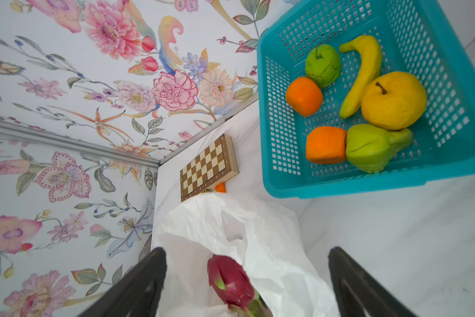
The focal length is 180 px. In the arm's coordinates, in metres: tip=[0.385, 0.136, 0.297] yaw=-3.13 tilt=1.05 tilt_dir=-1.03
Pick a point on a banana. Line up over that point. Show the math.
Banana: pixel (361, 75)
Going straight down, the gripper lands at: (359, 240)
Gap right in the picture: about 0.064 m
Gap up in the picture: about 0.249 m
Picture right, in the arm's axes = (cos(yaw), sin(yaw)) = (cos(-3.13), sin(-3.13)) = (-1.000, -0.012)
Picture up, in the arm's axes = (-sin(yaw), cos(yaw)) = (0.012, -1.000)
Move = gap right * picture right + gap up * picture up = 0.064 * (-1.000, -0.012) + 0.249 * (0.012, -1.000) = (-0.061, -0.250) m
New position = tip + move = (0.385, 0.136) + (-0.061, -0.250) = (0.324, -0.114) m
Distance to move = sqrt((-0.061)^2 + (-0.250)^2) = 0.257 m
Already lined up (within 0.02 m)? 0.257 >= 0.02, so no
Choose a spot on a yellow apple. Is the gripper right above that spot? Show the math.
Yellow apple: pixel (393, 100)
Going straight down, the gripper lands at: (359, 240)
Gap right in the picture: about 0.091 m
Gap up in the picture: about 0.166 m
Picture right, in the arm's axes = (cos(yaw), sin(yaw)) = (cos(-3.13), sin(-3.13)) = (-1.000, -0.012)
Picture up, in the arm's axes = (-sin(yaw), cos(yaw)) = (0.012, -1.000)
Move = gap right * picture right + gap up * picture up = 0.091 * (-1.000, -0.012) + 0.166 * (0.012, -1.000) = (-0.089, -0.167) m
New position = tip + move = (0.385, 0.136) + (-0.089, -0.167) = (0.296, -0.031) m
Distance to move = sqrt((-0.089)^2 + (-0.167)^2) = 0.189 m
Lined up (within 0.02 m)? 0.189 >= 0.02, so no
